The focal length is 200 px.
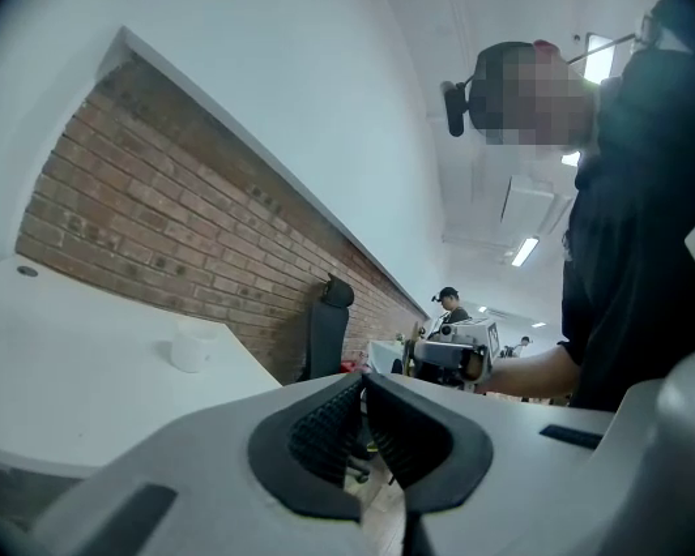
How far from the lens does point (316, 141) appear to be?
2.488 ft

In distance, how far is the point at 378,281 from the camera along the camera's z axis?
1.844 meters

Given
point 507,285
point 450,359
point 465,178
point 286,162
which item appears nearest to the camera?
point 450,359

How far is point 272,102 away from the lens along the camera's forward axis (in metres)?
0.550

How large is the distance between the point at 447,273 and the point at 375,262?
345.0 centimetres

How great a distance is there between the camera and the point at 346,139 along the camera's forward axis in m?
0.888

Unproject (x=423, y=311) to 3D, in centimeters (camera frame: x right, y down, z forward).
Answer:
(130.7, 57.8, 320.9)

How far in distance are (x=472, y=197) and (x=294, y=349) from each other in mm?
2827

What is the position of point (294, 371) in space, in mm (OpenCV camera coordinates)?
(-346, 603, 1194)

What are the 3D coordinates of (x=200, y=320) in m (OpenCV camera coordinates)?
(-0.567, 0.163, 0.664)

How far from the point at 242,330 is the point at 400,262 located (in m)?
1.452

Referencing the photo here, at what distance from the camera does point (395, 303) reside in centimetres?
235.2

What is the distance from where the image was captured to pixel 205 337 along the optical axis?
38.1 cm

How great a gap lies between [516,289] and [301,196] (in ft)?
15.631

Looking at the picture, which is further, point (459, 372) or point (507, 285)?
point (507, 285)

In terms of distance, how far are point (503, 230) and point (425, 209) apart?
132.1cm

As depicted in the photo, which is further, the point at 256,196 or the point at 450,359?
the point at 256,196

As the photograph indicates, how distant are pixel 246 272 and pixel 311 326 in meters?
0.385

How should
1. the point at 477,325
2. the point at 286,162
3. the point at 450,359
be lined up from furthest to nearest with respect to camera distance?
the point at 286,162 → the point at 477,325 → the point at 450,359

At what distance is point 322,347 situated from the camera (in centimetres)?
101.7

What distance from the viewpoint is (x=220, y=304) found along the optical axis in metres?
0.748

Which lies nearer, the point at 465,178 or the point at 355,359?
the point at 355,359

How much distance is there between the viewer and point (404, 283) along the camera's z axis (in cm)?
206.6
